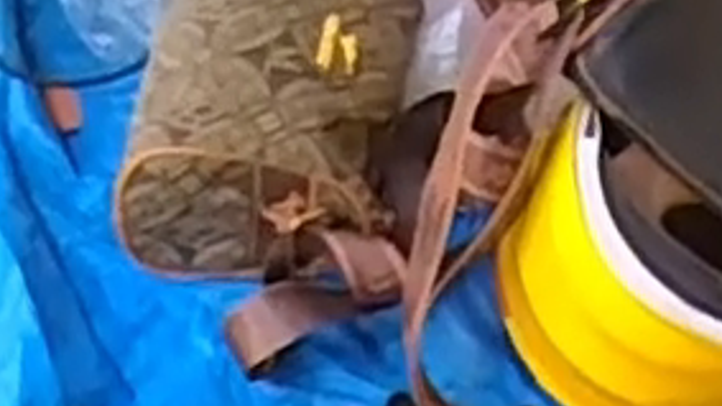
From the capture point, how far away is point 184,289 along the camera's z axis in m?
1.001

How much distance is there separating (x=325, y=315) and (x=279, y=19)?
0.177 metres

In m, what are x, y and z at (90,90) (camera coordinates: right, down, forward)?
(-0.179, -0.074, 1.106)

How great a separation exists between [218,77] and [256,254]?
10.3cm

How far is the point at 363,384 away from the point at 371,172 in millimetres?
128

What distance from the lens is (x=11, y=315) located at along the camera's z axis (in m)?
0.943

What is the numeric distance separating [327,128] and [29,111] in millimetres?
216

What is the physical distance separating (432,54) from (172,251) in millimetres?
215

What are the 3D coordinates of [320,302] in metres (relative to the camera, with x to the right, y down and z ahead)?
(-0.024, 0.058, 0.973)

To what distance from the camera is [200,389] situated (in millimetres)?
949

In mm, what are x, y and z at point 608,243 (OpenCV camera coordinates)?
(121, 20, 825)

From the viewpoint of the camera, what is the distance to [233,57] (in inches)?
37.81

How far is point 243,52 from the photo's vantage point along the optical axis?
96.9cm

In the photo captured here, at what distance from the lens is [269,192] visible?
3.069 feet

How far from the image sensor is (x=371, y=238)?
940 mm

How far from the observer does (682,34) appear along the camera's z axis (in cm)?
88.2

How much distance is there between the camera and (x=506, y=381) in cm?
95.2

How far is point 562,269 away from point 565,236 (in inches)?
0.67
